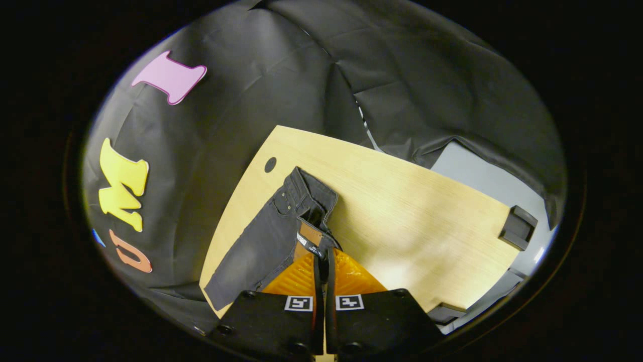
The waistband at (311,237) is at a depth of 6.0 inches.
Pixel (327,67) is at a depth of 18.7 inches.
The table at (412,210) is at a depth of 7.5 inches.
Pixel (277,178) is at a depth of 15.0 inches.
